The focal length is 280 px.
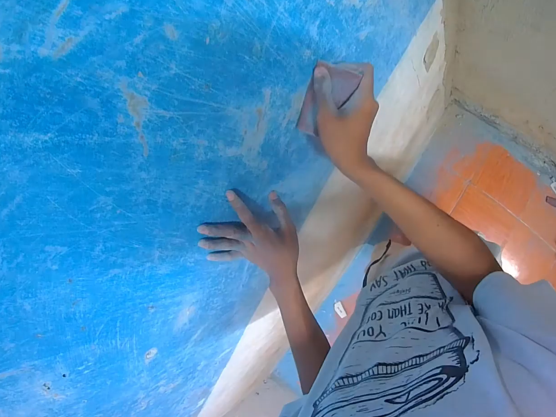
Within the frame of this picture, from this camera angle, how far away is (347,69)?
30.4 centimetres

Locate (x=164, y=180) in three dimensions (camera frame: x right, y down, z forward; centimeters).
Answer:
(-11.2, -2.8, 25.7)

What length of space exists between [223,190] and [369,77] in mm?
226

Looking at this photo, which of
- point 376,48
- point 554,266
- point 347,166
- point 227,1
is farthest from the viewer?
point 554,266

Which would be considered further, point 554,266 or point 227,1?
point 554,266

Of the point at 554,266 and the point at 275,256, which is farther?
the point at 554,266

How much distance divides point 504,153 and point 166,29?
5.198ft

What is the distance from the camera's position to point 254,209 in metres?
0.42

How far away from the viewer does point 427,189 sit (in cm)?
131.3

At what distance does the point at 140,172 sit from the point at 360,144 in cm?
25.6

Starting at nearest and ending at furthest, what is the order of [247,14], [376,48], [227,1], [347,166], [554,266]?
[227,1] < [247,14] < [347,166] < [376,48] < [554,266]

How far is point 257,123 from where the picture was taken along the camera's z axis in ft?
1.04

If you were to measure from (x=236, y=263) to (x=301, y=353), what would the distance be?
0.19 m

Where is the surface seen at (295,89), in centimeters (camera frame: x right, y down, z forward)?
(1.9, -15.0, 32.8)

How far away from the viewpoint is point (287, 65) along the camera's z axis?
29.1 cm

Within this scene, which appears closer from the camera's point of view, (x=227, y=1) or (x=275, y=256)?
(x=227, y=1)

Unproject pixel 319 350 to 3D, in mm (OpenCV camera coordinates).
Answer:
(63, 229, 407)

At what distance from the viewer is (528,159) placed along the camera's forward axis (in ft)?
3.25

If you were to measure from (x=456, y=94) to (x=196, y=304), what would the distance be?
144.0 centimetres

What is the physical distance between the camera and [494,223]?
1.12 m

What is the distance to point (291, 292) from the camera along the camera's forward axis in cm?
41.6

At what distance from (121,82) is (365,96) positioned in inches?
10.42

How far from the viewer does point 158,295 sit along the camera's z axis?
340 millimetres
